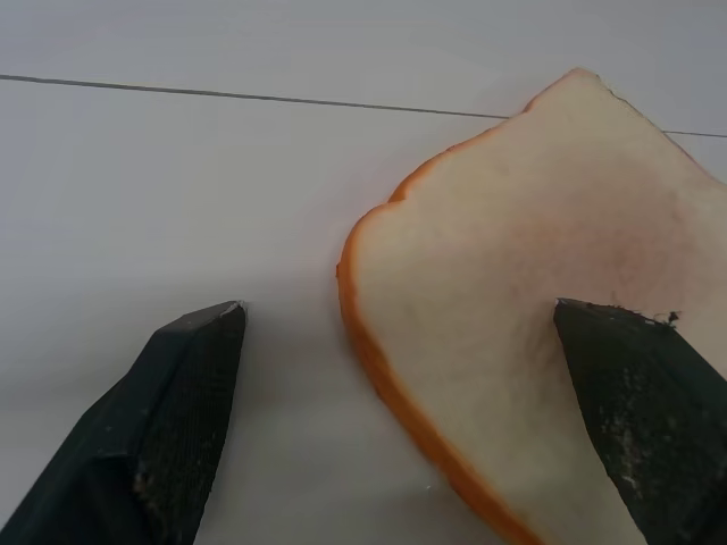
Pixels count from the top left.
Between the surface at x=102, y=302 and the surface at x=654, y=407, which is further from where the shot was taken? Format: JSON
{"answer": "surface at x=102, y=302"}
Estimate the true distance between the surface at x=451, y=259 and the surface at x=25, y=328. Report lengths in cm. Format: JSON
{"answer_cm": 9.1}
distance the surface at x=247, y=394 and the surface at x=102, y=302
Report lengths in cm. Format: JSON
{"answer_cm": 3.7}
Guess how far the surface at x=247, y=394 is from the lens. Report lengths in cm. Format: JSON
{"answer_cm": 9.1}
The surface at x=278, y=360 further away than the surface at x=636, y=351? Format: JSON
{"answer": true}
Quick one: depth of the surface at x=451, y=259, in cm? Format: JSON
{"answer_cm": 10.5}
